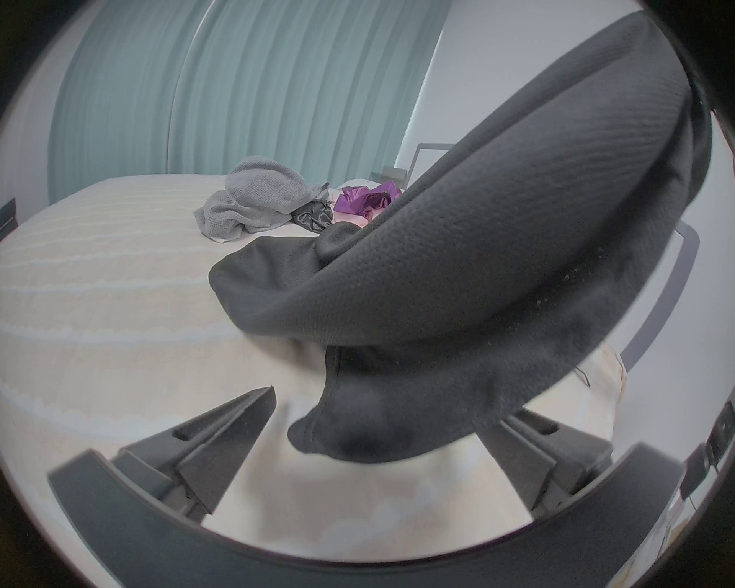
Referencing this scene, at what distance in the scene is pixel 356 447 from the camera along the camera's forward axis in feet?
0.319

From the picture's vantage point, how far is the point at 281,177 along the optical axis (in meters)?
0.333

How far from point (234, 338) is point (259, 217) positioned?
0.849 feet

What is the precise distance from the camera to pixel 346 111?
1.090m

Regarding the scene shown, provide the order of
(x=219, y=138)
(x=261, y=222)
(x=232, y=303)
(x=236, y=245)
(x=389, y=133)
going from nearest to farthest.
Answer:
(x=232, y=303) → (x=236, y=245) → (x=261, y=222) → (x=219, y=138) → (x=389, y=133)

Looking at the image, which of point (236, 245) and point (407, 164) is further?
point (407, 164)

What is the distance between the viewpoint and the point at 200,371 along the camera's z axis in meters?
0.106

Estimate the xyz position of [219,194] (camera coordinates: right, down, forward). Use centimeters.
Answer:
(-23.3, -15.8, 24.9)

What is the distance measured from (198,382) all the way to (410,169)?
1.465 metres

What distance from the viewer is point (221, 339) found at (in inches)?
5.22

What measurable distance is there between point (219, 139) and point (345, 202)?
1.356 metres

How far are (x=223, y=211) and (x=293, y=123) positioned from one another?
4.341 feet

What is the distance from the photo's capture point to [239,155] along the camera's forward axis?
1.021 metres

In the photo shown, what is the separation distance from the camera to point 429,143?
3.409ft

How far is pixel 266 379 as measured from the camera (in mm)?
122

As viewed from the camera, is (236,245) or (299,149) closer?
(236,245)

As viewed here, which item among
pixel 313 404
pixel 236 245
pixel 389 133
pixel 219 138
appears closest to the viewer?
pixel 313 404

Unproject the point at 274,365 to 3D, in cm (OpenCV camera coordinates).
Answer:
(-6.8, 5.2, 13.2)

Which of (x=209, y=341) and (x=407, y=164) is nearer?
(x=209, y=341)

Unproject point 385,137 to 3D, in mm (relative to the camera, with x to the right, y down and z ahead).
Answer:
(144, -1230, 1305)

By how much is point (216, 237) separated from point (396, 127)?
65.35 inches

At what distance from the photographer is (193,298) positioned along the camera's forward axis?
153 mm

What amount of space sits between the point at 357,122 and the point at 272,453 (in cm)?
172.5
